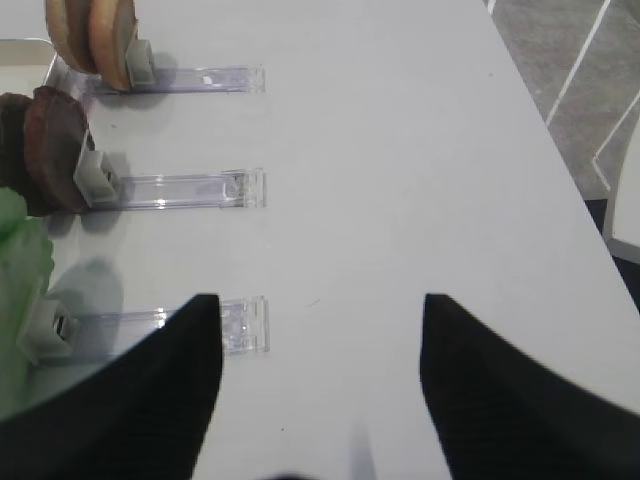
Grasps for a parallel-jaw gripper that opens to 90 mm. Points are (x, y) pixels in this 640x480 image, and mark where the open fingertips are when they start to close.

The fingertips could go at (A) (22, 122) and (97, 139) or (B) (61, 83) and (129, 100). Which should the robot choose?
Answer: A

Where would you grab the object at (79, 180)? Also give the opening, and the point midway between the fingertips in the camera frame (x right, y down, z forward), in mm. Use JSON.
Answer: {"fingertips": [[15, 142], [97, 136]], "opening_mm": 56, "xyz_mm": [-190, -61, 352]}

